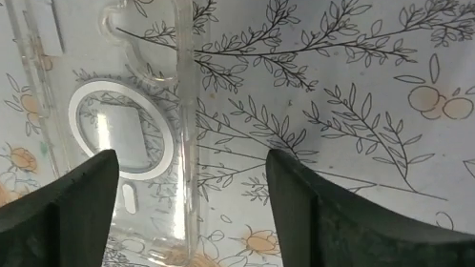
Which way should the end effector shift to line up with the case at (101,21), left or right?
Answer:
Left.
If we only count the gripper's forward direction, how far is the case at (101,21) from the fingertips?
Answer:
Roughly 42 mm.
